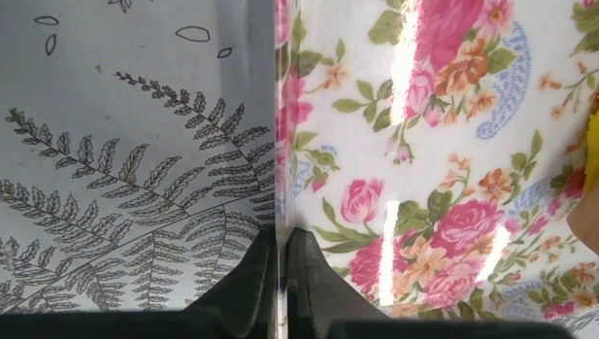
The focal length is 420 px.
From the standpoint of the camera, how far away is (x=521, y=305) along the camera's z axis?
0.666 ft

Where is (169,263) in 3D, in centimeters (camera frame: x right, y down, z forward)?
(-4.5, 3.2, 14.2)

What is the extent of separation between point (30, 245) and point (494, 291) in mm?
193

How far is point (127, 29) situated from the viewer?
10.3 cm

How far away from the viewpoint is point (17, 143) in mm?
109

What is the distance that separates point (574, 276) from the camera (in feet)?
0.69

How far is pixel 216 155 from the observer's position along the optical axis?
0.414 ft

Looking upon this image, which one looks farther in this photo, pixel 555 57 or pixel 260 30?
pixel 555 57

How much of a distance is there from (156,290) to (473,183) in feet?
0.40

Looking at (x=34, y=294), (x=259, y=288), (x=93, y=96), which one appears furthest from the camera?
(x=34, y=294)

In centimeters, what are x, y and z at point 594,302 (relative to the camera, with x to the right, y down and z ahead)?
(15.4, 6.9, 21.4)

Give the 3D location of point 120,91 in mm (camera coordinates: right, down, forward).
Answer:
(-47, -20, 110)

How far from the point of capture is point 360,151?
13.9 cm

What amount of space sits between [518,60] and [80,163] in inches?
5.46

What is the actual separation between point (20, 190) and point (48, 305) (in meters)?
0.04

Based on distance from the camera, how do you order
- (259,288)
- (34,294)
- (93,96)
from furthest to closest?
(34,294) → (93,96) → (259,288)

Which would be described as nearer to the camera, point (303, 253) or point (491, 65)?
point (303, 253)

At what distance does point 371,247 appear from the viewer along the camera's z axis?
16.2cm

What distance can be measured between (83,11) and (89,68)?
0.54 inches

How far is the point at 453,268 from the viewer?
18.1cm

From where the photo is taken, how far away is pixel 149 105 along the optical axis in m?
0.11

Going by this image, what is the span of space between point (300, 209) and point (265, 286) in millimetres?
55

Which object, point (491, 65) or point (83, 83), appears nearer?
point (83, 83)
